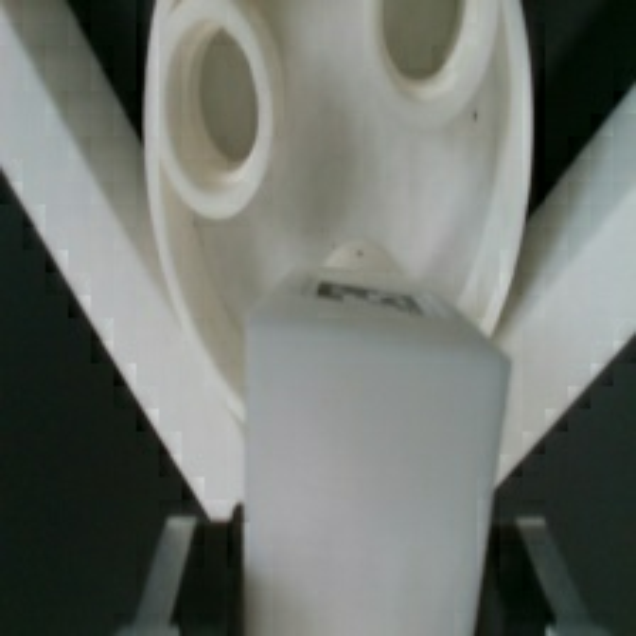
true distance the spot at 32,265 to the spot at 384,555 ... 153 mm
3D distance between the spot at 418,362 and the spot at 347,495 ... 16 mm
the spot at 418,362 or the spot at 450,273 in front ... the spot at 418,362
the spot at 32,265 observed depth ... 164 mm
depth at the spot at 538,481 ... 163 mm
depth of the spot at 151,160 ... 121 mm
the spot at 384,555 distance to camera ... 69 mm
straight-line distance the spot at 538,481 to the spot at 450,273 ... 61 mm
